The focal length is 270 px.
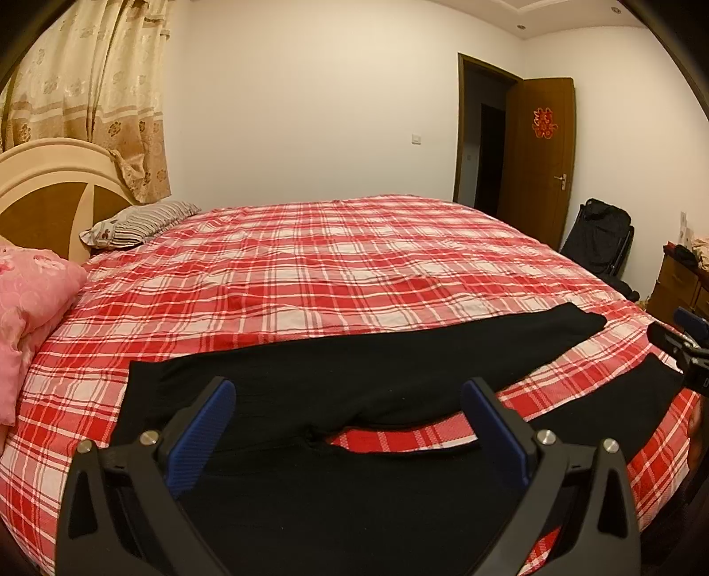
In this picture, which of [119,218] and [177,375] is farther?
[119,218]

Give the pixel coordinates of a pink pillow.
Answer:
[31,306]

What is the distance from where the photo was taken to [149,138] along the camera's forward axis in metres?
1.040

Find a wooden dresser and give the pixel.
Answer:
(678, 284)

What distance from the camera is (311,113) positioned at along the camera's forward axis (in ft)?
5.752

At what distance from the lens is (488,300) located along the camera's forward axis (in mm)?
483

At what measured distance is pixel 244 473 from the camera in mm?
183

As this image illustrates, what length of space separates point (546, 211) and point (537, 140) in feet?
2.459

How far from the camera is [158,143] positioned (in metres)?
1.160

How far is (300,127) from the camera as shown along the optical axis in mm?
1790

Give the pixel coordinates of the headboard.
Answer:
(49,195)

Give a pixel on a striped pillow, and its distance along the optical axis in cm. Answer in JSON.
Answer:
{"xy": [138, 224], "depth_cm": 83.1}

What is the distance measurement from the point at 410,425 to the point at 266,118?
2209 mm

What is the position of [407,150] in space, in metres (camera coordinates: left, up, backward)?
(-0.545, 1.335, -2.079)

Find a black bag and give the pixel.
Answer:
(603, 239)

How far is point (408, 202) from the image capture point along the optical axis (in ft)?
4.517

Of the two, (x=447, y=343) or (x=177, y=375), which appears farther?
(x=447, y=343)

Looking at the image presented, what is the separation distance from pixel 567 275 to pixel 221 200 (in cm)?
223.7

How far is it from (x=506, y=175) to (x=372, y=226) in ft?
8.597

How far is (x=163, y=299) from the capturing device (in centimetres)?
46.5

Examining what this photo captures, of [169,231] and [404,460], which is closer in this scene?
[404,460]

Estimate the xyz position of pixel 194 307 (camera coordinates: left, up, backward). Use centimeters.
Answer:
(28.0, -1.0, -44.5)

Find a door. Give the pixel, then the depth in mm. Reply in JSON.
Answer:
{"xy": [539, 155], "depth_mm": 1887}
